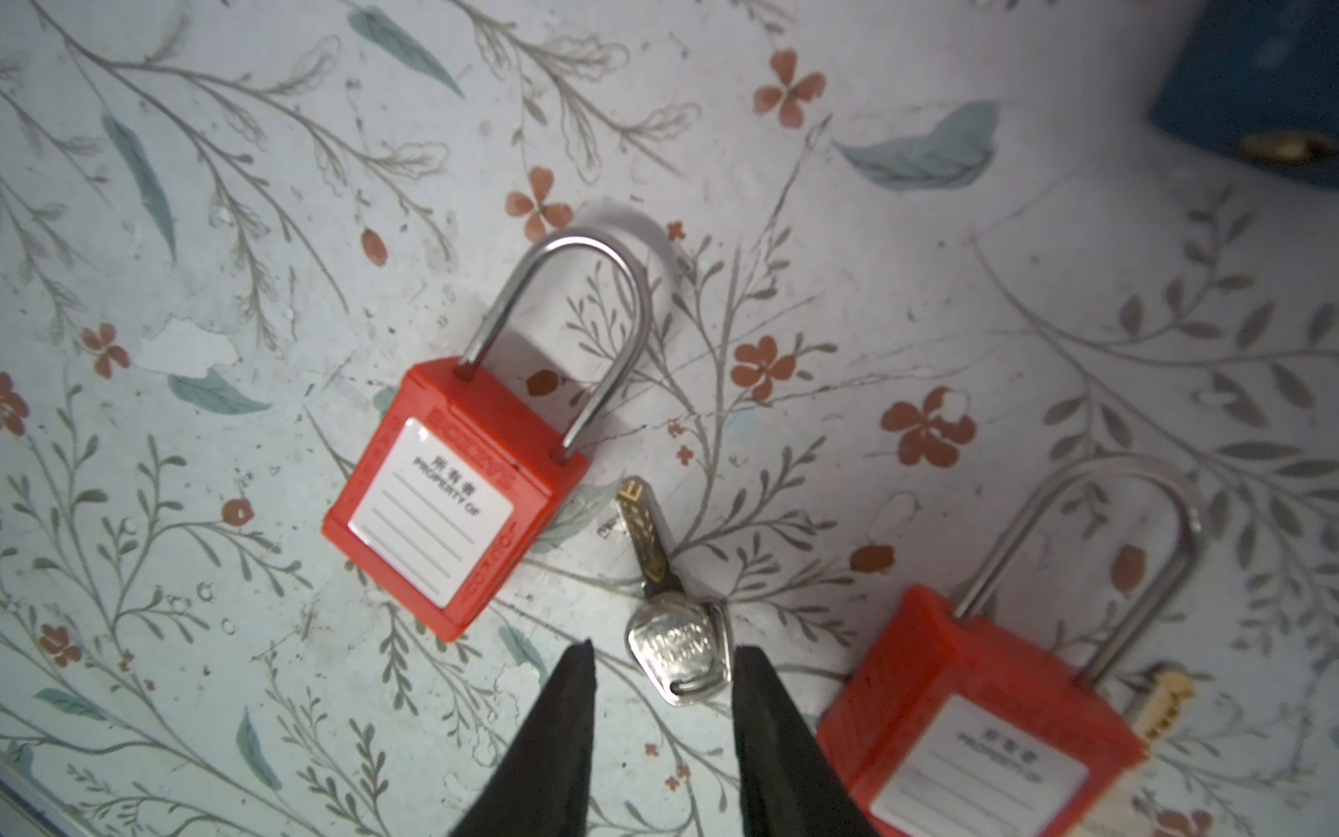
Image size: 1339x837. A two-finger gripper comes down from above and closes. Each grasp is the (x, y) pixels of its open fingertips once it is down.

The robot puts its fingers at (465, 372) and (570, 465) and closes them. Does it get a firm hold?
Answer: No

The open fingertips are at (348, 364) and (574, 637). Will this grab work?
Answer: Yes

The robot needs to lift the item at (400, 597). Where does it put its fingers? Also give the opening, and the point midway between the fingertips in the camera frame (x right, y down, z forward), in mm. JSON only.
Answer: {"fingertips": [[411, 329], [621, 511]], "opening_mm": 62, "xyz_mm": [-34, 4, 107]}

